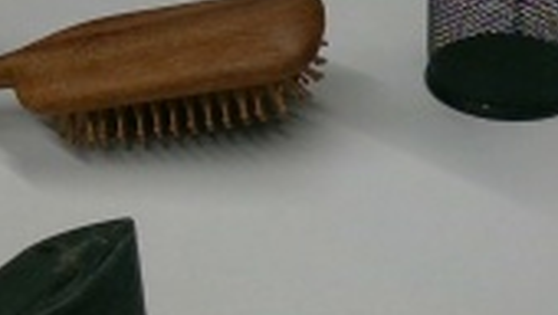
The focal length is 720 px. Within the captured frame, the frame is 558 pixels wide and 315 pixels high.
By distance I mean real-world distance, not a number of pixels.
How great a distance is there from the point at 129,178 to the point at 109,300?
238 mm

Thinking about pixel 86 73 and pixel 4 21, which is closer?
pixel 86 73

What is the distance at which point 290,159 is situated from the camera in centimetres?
31.1

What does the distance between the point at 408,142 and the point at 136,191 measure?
0.12 m

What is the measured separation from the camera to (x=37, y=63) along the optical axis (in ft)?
1.06

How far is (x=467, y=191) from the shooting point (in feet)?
0.91

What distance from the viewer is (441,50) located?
12.90 inches

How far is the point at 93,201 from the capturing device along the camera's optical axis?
0.985 feet

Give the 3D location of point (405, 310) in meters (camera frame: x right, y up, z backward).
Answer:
(0.041, -0.050, -0.229)

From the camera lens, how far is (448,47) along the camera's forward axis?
321 millimetres

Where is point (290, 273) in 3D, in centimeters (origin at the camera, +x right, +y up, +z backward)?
(0.5, -4.1, -25.1)

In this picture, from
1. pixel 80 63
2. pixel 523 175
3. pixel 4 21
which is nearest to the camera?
pixel 523 175

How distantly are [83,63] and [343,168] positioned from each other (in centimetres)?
11.2

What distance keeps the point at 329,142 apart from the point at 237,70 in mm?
56

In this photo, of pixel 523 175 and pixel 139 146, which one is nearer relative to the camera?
pixel 523 175

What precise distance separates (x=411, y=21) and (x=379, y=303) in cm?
23.3

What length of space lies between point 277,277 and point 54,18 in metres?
0.28

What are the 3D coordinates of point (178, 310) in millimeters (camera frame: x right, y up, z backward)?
(-32, -51, -244)

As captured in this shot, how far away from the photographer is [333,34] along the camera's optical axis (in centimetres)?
41.3

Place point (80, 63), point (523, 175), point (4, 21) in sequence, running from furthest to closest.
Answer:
point (4, 21) → point (80, 63) → point (523, 175)

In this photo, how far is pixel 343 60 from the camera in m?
0.39

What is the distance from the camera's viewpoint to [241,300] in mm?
244
